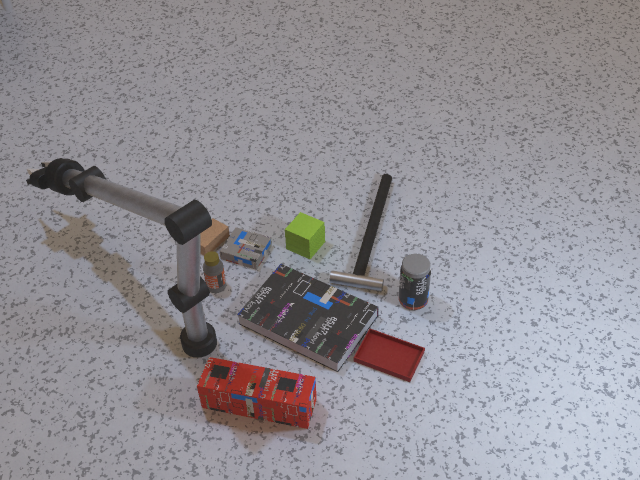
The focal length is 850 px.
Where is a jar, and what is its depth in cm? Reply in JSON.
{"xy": [414, 281], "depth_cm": 166.1}
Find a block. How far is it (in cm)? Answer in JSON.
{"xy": [305, 235], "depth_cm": 180.0}
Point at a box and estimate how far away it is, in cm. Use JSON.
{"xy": [246, 248], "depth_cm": 182.8}
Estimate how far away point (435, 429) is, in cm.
153.8
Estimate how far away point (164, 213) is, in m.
1.42
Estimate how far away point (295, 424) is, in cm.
154.4
